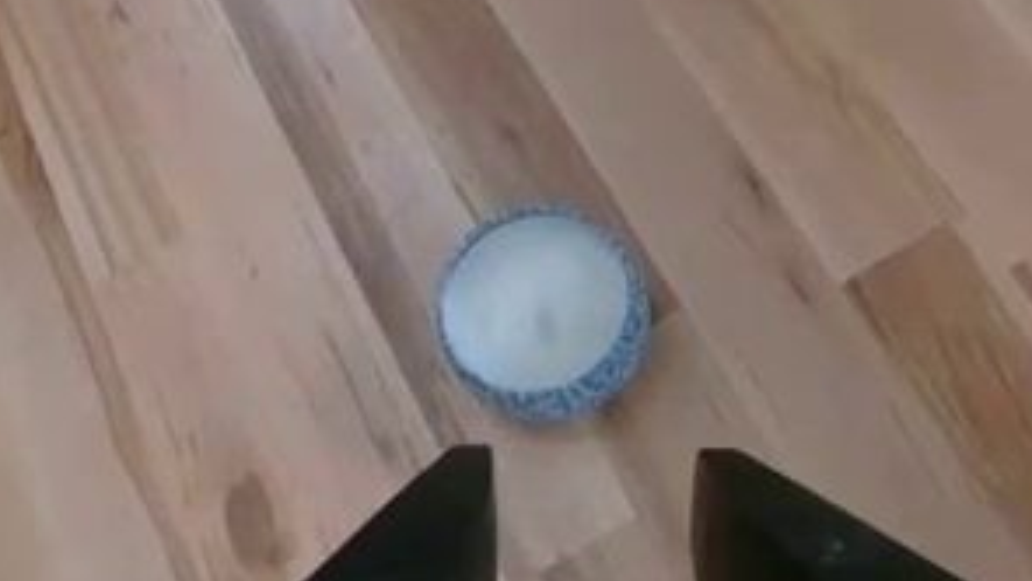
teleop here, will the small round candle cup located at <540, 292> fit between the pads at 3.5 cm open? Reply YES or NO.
NO
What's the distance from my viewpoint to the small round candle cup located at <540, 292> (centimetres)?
I'd say 34 cm.
